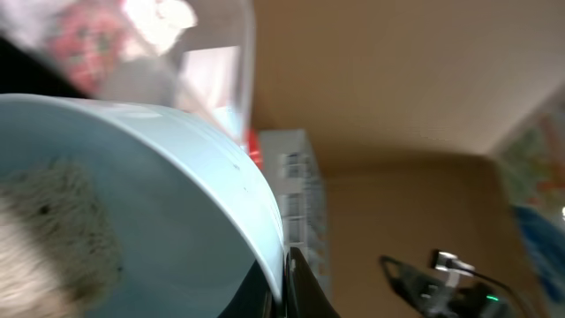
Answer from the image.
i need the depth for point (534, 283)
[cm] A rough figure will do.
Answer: About 96 cm
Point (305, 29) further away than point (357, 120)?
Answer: No
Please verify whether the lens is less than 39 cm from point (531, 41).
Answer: No
